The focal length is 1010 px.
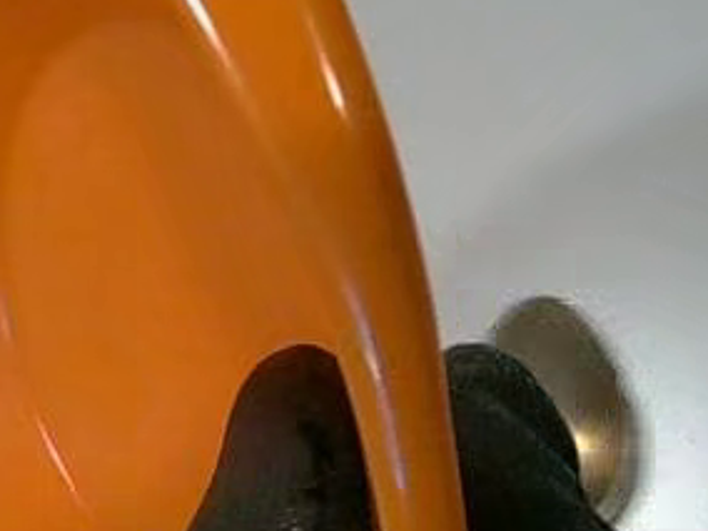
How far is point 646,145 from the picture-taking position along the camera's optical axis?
29.3 centimetres

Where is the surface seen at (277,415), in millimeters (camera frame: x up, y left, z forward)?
(-11, 6, 75)

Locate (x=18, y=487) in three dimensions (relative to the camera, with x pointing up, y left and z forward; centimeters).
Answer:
(-3.9, 5.9, 17.4)

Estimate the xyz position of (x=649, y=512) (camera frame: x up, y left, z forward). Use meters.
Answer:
(-0.056, -0.067, 0.233)

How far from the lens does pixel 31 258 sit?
157mm

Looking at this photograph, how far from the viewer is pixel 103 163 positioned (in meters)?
0.13

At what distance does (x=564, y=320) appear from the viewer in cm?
27.2

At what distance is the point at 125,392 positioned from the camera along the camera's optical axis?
0.499ft

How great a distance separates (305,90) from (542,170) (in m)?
0.26

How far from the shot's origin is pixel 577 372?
26.2cm

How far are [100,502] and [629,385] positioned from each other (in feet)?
0.46

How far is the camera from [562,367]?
264mm

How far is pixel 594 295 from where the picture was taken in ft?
0.89

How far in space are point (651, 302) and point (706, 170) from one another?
1.71 inches

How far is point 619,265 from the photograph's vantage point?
0.900ft

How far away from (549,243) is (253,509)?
0.759 feet

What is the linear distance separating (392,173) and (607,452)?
0.20 metres
